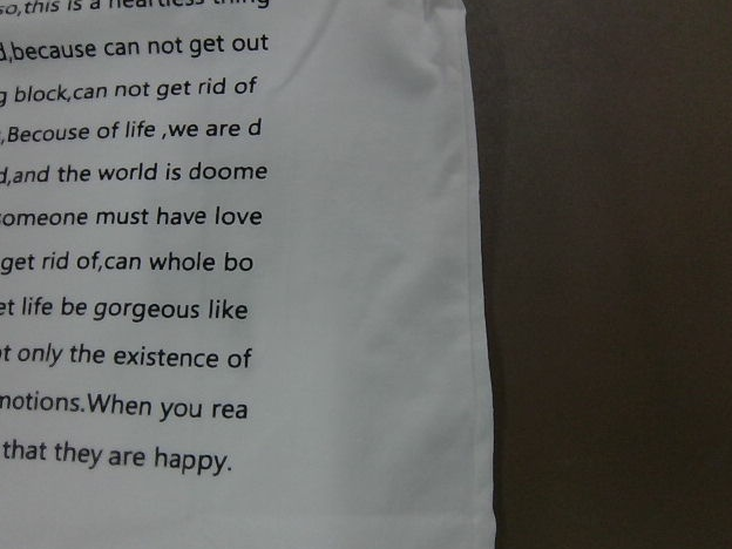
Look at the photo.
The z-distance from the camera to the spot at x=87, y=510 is 9.6 in.
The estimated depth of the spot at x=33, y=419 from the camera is 9.9 in.
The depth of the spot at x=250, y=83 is 10.6 in.
